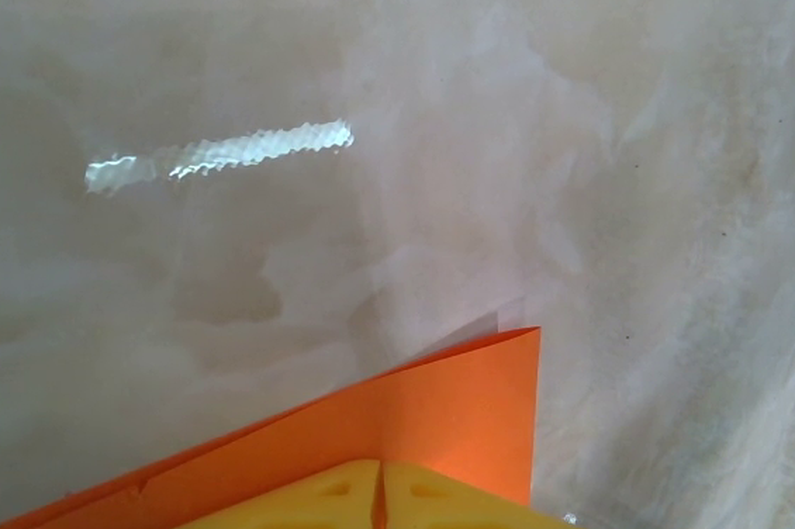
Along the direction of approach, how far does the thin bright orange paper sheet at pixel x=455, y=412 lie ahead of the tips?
~11 millimeters
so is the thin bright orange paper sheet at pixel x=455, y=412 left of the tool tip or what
nope
